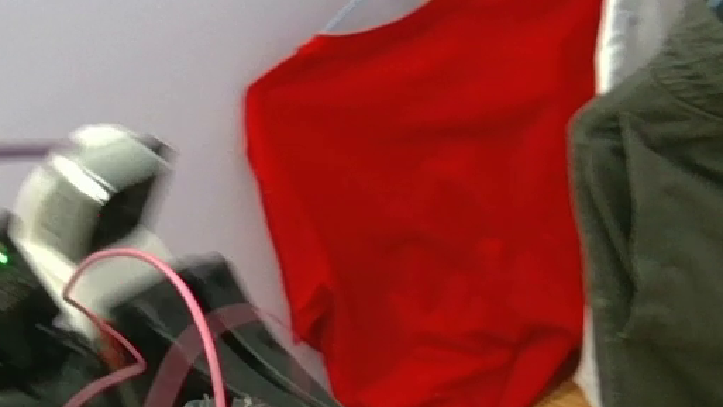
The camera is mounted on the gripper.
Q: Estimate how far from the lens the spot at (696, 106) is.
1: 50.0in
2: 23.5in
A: 2: 23.5in
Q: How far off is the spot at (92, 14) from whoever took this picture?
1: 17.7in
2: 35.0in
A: 2: 35.0in
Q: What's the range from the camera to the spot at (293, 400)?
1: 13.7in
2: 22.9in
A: 1: 13.7in
